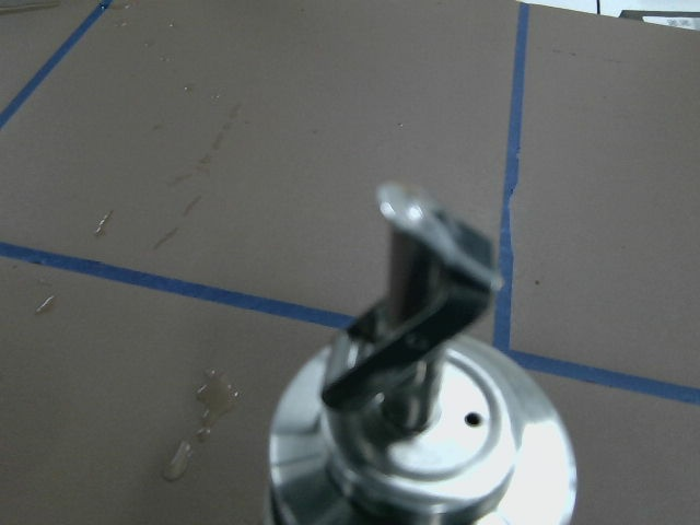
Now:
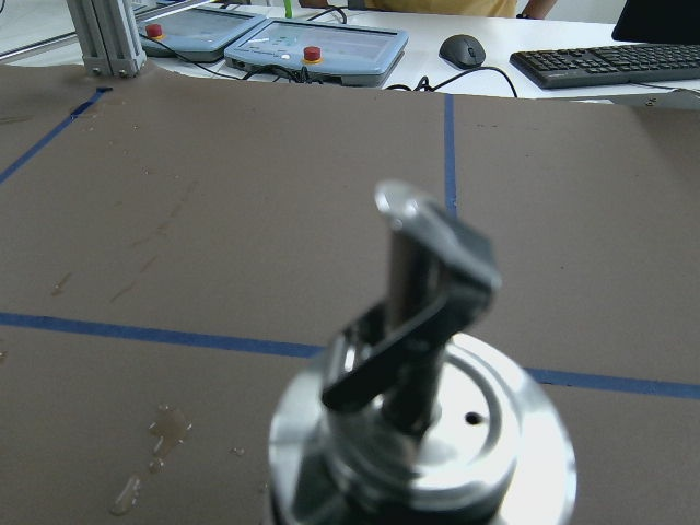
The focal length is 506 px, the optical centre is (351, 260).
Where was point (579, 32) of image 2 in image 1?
out of view
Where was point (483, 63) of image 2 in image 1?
out of view
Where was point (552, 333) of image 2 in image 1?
[602, 325]
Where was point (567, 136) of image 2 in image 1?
[653, 74]
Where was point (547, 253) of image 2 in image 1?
[610, 228]
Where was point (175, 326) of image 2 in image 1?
[219, 283]
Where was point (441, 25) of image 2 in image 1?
out of view
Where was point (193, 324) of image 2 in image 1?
[237, 282]
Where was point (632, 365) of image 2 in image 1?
[679, 370]
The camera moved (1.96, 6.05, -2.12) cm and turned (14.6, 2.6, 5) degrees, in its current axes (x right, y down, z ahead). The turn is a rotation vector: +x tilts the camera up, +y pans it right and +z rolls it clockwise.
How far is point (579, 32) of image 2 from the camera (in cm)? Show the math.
Match in image 1: out of view, so can't triangulate
Depth by eye ≈ 111.1 cm
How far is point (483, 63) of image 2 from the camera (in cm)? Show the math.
Match in image 1: out of view, so can't triangulate
Depth by eye ≈ 95.3 cm
